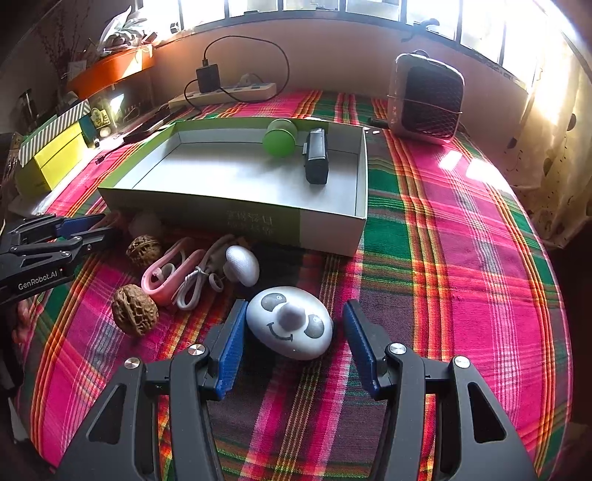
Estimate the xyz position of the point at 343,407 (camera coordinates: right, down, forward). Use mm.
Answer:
(25, 80, 92)

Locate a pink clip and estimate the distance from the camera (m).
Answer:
(167, 278), 0.129 m

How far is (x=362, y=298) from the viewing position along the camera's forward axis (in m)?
0.131

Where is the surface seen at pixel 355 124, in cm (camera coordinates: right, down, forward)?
(9.2, -18.9, 30.1)

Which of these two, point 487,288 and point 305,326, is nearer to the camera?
point 305,326

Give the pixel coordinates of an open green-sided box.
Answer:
(222,218)

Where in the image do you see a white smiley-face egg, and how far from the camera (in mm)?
(291, 328), 99 mm

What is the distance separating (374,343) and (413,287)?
0.073 metres

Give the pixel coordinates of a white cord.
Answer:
(196,281)

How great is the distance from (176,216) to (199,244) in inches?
1.21

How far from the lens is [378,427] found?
83mm

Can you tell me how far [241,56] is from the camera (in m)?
0.401

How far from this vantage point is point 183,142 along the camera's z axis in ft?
0.866

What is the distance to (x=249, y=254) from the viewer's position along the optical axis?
12.8 cm

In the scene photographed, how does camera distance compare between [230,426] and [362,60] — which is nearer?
[230,426]

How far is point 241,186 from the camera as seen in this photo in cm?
19.7

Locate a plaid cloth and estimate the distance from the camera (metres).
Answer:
(444, 259), 0.147 metres

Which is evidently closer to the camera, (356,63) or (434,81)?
(434,81)

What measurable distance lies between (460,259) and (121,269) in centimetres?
27.1

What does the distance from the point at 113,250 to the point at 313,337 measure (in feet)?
0.601

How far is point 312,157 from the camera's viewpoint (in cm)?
17.9

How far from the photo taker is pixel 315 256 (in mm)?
149

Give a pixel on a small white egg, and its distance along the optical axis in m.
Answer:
(242, 265), 0.121 m
